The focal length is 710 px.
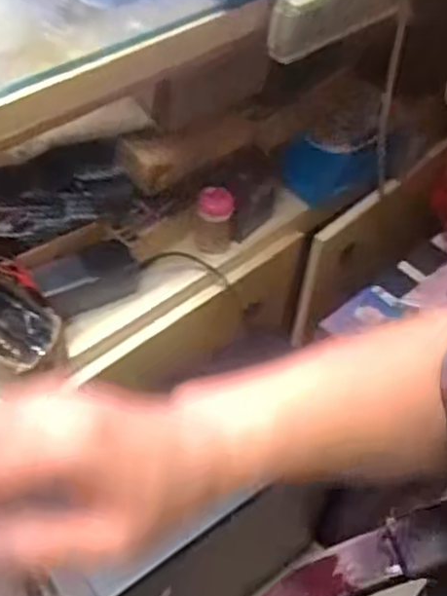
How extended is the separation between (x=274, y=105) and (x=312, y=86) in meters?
0.06

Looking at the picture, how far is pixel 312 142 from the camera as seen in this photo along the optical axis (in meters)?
0.96

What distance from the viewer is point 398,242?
109.7 cm

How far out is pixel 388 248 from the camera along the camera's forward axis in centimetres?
109.2

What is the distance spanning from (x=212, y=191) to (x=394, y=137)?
0.30 m

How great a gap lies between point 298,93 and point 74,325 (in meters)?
0.45

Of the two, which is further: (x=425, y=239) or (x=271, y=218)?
(x=425, y=239)

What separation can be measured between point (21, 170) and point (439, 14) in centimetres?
71.7

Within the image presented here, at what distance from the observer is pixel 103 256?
2.753 ft

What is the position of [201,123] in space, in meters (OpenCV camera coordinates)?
(-0.029, -0.226, 0.915)

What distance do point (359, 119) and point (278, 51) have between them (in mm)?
317

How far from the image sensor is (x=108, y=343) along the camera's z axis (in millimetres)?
824

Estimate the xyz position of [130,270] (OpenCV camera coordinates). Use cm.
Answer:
(-11.3, -3.4, 85.2)

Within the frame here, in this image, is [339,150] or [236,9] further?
[339,150]

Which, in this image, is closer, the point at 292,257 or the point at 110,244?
the point at 110,244

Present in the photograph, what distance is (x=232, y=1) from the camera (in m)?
0.60

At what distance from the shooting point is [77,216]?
859 millimetres

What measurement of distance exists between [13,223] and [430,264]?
0.64 meters

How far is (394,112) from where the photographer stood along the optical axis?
98.7 centimetres

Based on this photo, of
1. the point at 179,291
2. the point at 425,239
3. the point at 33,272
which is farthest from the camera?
the point at 425,239

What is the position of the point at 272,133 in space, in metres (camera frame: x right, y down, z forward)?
(0.064, -0.219, 0.945)

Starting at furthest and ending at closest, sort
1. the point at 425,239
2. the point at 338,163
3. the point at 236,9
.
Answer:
1. the point at 425,239
2. the point at 338,163
3. the point at 236,9

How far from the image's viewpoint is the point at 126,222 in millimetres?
894
